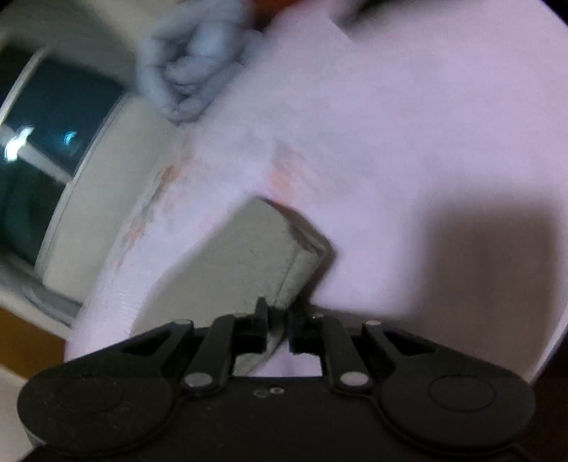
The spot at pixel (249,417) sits 1.8 inches from the camera.
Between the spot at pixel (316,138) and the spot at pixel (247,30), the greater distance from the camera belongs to the spot at pixel (247,30).
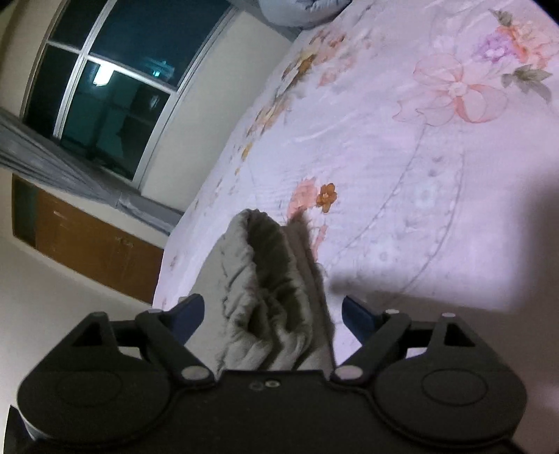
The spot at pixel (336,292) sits 7.3 inches from the camera.
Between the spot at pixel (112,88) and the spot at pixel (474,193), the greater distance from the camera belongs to the spot at pixel (112,88).
